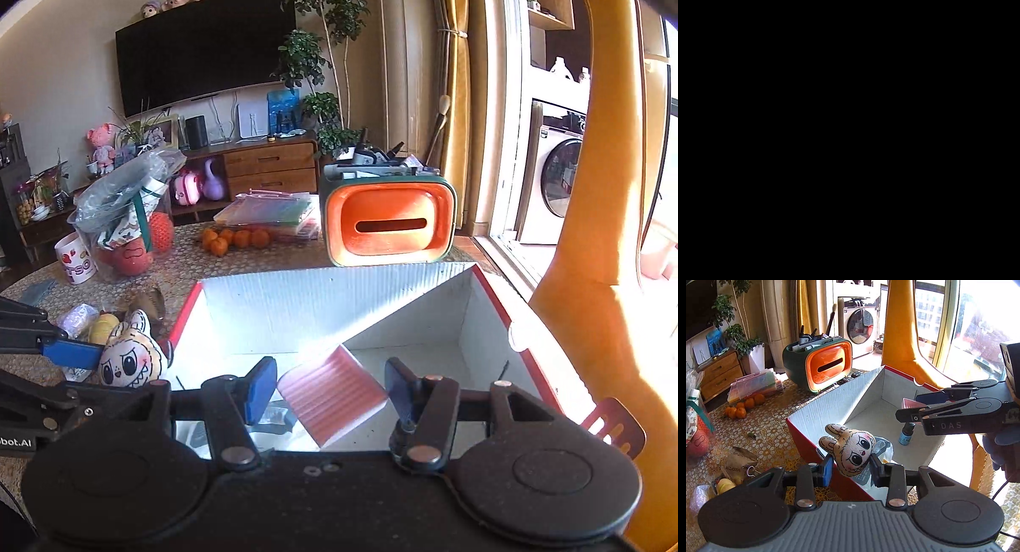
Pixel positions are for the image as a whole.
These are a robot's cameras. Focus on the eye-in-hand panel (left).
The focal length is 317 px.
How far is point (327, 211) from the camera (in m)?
0.406
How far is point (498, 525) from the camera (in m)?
0.035
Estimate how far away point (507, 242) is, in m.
1.530
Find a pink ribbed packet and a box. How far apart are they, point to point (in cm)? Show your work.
Pink ribbed packet: pixel (335, 395), depth ≈ 13.8 cm
Box: pixel (318, 306), depth ≈ 31.8 cm
Difference across the image ≈ 3.5 cm
Depth difference = 31.8 - 13.8 = 18.0 cm
Straight-line distance = sqrt(difference across the image^2 + depth difference^2) = sqrt(3.5^2 + 18.0^2) = 18.3 cm
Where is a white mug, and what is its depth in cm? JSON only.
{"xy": [76, 263], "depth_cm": 50.7}
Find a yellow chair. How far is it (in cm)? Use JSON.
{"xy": [594, 318], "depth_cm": 40.0}
